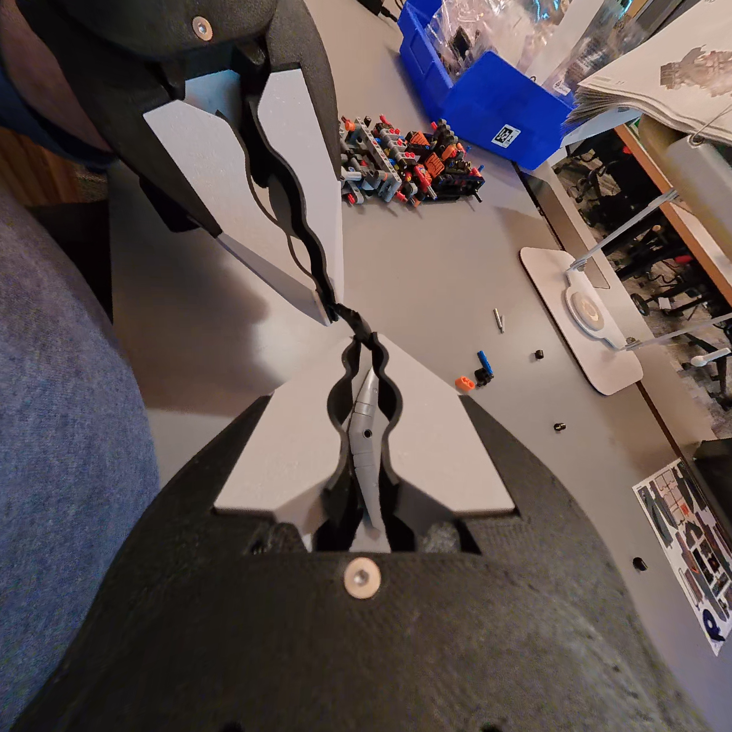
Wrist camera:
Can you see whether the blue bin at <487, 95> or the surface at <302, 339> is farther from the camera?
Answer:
The blue bin at <487, 95>.
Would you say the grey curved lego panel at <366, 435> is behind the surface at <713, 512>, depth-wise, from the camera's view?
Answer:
No.
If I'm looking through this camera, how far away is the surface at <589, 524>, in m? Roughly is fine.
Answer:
0.06 meters.
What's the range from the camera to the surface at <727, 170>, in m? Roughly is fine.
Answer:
0.28 meters.
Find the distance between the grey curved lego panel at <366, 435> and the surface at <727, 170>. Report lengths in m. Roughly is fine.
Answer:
0.41 meters.
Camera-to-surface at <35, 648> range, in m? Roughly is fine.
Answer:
0.08 meters.
